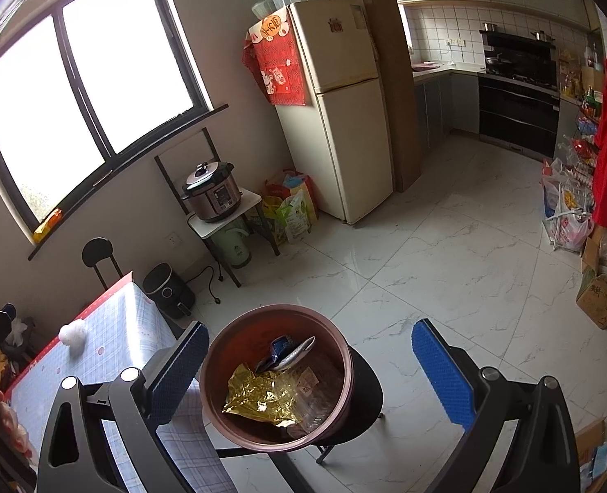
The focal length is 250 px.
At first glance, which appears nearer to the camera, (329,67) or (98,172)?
(329,67)

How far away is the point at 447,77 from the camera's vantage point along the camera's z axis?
1.845m

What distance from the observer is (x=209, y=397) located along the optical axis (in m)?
0.341

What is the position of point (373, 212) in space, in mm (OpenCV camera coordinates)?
(475, -231, 1650)

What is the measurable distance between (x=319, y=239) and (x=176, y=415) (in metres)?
1.369

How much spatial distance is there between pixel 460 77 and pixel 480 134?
661 millimetres

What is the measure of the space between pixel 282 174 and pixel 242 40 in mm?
1018

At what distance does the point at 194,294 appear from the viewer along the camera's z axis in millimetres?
1522

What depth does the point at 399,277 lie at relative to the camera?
4.044 ft

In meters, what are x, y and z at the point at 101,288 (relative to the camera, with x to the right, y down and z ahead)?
(-1.301, 0.262, 1.220)

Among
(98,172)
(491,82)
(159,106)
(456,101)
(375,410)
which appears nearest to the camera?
(375,410)

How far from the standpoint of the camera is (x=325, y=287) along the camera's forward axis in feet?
4.345

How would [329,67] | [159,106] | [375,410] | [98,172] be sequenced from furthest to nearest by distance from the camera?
[159,106]
[98,172]
[329,67]
[375,410]

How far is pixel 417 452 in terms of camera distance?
61.5 centimetres

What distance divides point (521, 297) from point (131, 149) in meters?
2.312

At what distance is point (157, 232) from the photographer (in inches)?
55.00

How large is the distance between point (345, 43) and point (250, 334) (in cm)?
133.5

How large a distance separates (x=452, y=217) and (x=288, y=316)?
4.703ft

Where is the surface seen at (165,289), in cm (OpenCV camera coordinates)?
(-79.9, 24.9, 129.3)

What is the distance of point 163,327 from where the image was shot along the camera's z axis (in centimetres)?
49.5

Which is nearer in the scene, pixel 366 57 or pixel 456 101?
pixel 366 57

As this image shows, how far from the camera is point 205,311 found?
1412 mm

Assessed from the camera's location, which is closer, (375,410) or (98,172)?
(375,410)
